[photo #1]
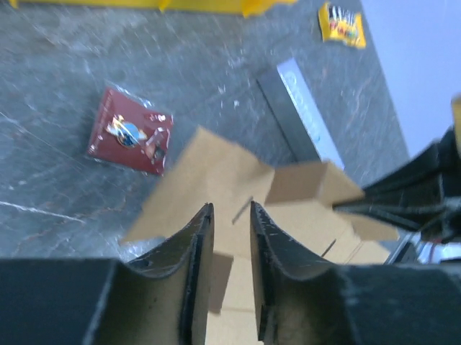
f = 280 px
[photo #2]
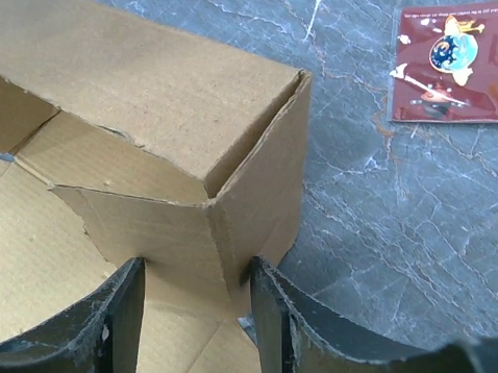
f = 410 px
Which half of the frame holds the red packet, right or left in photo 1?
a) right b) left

b

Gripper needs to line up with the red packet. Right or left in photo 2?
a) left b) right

b

